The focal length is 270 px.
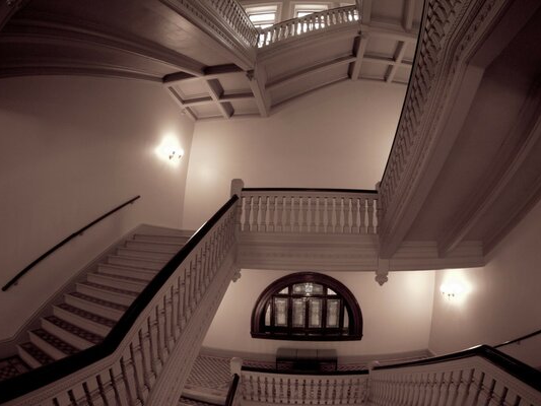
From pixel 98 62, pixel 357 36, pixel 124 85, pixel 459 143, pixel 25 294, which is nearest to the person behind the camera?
pixel 459 143

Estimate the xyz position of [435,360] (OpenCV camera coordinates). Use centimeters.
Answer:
(142, 136, 224)

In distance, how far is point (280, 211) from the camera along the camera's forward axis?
3933mm

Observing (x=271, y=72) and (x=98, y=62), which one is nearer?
(x=98, y=62)

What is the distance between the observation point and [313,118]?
21.5 ft

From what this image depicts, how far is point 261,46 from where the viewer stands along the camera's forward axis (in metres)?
5.20

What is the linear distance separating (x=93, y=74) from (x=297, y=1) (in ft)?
18.5

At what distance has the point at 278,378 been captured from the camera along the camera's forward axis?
161 inches

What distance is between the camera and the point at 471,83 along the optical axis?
2.04 metres

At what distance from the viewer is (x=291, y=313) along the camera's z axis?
610cm

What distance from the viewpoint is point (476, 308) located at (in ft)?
14.7

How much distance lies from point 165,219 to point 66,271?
7.32ft

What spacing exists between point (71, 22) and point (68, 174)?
6.08 ft

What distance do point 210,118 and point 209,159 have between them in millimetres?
1061

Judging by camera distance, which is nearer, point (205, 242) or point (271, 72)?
point (205, 242)

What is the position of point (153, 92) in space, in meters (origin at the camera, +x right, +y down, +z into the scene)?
(-2.26, -2.14, 5.23)

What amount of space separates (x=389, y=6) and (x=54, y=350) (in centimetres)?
743

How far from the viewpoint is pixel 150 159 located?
17.2 feet

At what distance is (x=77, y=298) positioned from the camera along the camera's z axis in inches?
129

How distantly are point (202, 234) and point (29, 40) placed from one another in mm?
2612

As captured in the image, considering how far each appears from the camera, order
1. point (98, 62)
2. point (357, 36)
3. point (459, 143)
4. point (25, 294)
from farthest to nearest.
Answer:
point (357, 36) → point (98, 62) → point (25, 294) → point (459, 143)

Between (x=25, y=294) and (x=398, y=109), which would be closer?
(x=25, y=294)

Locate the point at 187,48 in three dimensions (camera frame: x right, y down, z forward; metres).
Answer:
(-1.27, -2.37, 4.09)
